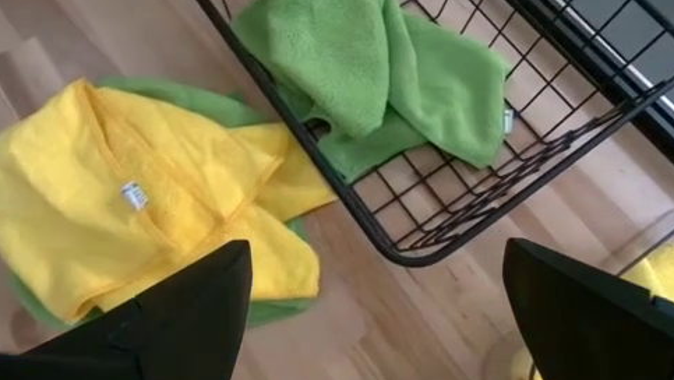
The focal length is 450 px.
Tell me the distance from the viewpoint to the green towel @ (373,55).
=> 33.3 cm
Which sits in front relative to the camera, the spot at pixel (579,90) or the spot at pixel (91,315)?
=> the spot at pixel (91,315)
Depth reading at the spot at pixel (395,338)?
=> 32.5 cm
